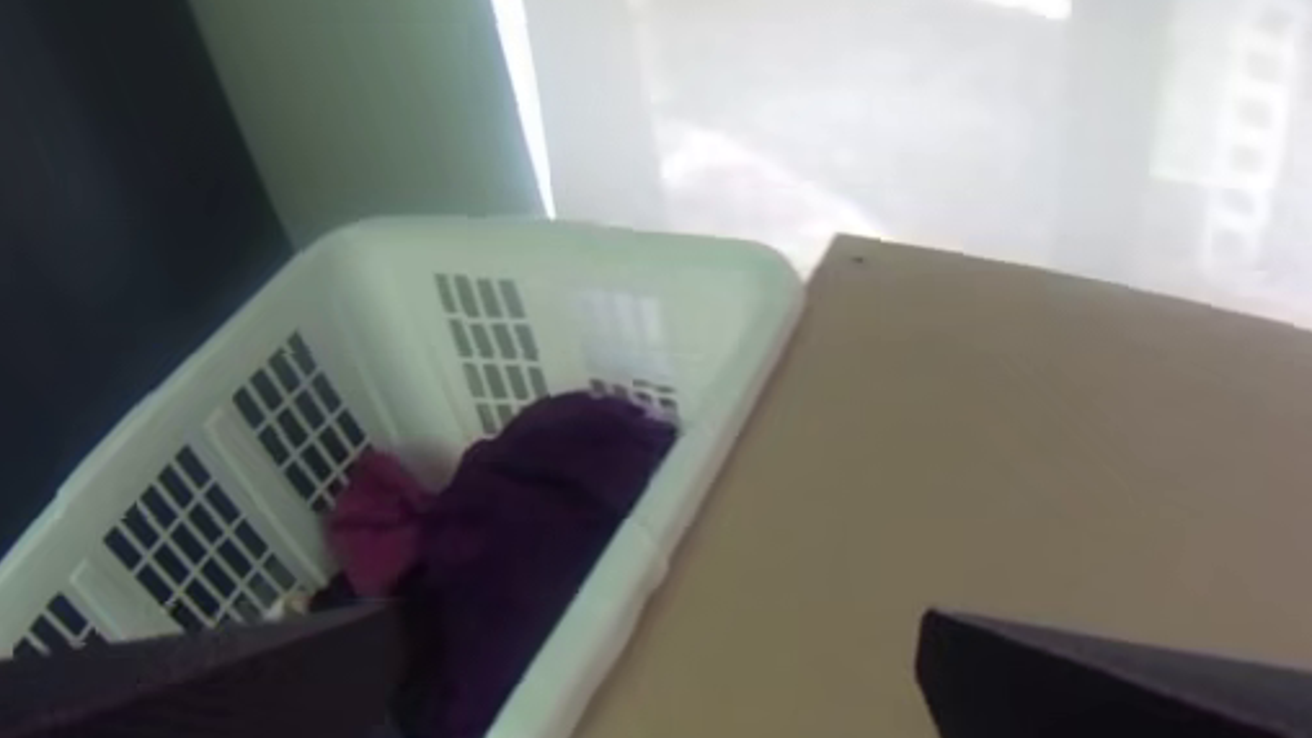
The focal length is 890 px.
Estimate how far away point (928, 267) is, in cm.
51.2
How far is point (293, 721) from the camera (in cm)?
8.0
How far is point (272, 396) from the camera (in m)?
0.641
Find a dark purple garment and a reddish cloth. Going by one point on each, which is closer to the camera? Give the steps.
Dark purple garment: at (520, 558), depth ≈ 60.7 cm
Reddish cloth: at (383, 519), depth ≈ 68.9 cm
Depths: 60.7 < 68.9
Answer: dark purple garment
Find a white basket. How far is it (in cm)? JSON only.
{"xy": [548, 726], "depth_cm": 32.3}
